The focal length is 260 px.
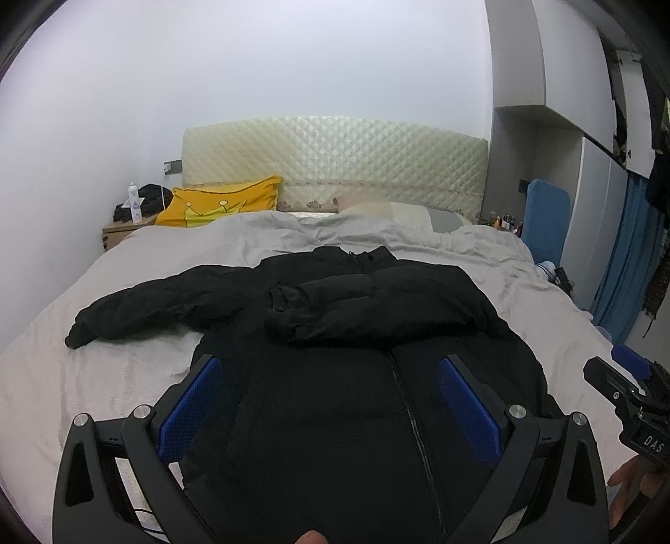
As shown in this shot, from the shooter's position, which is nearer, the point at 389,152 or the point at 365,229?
the point at 365,229

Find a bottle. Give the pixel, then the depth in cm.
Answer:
(134, 205), 104.2 cm

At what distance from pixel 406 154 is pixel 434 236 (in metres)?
0.587

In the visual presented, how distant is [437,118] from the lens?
3.827 ft

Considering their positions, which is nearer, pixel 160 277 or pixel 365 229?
pixel 160 277

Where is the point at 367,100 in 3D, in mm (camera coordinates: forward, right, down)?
(1140, 197, -965)

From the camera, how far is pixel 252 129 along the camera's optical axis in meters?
1.151

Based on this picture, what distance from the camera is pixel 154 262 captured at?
69.0 centimetres

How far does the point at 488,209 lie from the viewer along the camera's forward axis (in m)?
1.336

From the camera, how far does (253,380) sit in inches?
12.98

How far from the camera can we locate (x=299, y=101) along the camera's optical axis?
1.144 metres

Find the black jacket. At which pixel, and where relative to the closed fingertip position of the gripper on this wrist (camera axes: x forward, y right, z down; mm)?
(377,334), offset (242, 69, 46)

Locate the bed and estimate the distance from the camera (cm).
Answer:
[523,293], 62.8 cm

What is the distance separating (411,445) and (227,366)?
0.872 feet

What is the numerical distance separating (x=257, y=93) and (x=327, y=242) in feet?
3.370

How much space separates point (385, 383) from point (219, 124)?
1.448m

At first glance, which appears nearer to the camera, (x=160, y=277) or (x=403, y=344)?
(x=403, y=344)

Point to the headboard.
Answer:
(335, 163)

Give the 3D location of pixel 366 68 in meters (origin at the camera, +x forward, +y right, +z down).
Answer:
(1.048, 0.197, -1.147)

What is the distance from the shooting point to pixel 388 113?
1167mm

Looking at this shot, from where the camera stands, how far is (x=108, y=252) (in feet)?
2.507
